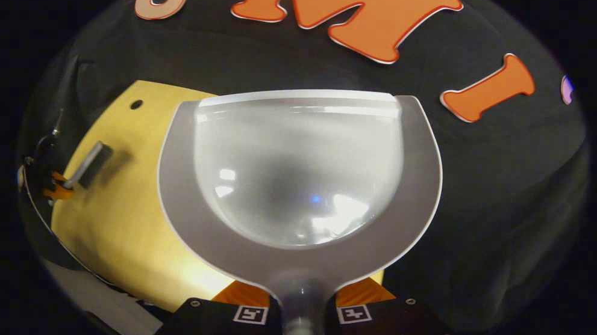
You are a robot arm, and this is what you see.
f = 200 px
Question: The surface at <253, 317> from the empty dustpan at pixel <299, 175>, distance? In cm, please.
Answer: 12.0

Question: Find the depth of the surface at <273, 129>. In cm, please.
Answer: 16.6

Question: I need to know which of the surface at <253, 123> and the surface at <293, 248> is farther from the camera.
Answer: surface at <253, 123>

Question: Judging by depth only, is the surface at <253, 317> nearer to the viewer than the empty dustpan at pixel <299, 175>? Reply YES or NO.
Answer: YES.

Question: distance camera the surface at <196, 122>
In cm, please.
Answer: 16.6

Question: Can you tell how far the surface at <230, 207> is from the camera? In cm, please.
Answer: 14.9

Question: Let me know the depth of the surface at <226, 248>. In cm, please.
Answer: 11.8

